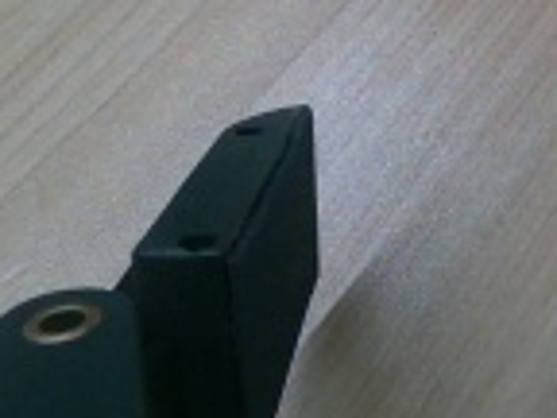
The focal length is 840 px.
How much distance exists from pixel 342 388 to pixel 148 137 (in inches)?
1.90

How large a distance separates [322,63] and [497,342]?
0.168ft

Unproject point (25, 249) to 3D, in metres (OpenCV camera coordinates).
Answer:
(-0.034, 0.005, 0.127)

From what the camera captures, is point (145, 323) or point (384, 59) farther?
point (384, 59)

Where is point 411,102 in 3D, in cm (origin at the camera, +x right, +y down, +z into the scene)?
(2.0, -1.6, 12.6)

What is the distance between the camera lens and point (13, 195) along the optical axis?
5.16 inches

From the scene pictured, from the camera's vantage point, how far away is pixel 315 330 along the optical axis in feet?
0.374

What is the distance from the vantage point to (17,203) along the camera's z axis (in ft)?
0.427

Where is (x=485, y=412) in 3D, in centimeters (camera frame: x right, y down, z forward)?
(2.6, 2.6, 10.6)

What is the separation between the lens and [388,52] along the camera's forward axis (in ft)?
0.429

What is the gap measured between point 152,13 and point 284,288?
0.072 metres

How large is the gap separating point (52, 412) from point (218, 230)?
0.77 inches

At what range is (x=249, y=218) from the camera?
0.075 m

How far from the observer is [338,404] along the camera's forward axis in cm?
11.0

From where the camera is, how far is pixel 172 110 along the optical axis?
0.436 feet

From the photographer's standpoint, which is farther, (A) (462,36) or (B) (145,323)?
(A) (462,36)

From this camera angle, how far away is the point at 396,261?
0.116 m

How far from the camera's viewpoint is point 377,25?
0.437 feet

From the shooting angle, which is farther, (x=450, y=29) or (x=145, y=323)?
(x=450, y=29)

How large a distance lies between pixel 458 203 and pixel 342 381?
2.9 centimetres
